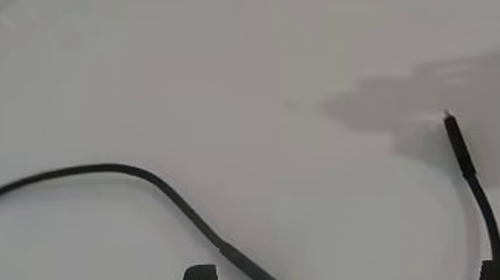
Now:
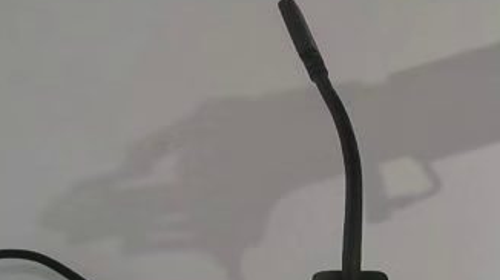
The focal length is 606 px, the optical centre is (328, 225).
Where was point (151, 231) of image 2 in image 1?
[268, 183]
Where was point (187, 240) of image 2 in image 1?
[301, 201]
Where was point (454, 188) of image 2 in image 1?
out of view
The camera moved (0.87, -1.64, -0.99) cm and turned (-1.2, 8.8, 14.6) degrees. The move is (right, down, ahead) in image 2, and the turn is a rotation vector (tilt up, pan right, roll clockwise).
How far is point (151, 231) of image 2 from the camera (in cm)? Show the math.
Same point in image 1: (268, 183)
Lens distortion: small
Corrected for the turn = (268, 183) rotated by (1.2, -8.8, -14.6) degrees = (162, 198)
Disparity in y = 198 - 231 = -33 px
Pixels from centre = 198 - 225 = -27 px
Depth = (focal length * move down - pixels from centre * move ahead) / disparity = (606 * (-1.64) - (-27) * (-0.99)) / (-33) = (-993.84 - 26.73) / (-33) = -1020.57 / (-33) = 30.9 cm
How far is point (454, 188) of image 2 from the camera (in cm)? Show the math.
Same point in image 1: out of view, so can't triangulate
Depth ≈ 30.8 cm
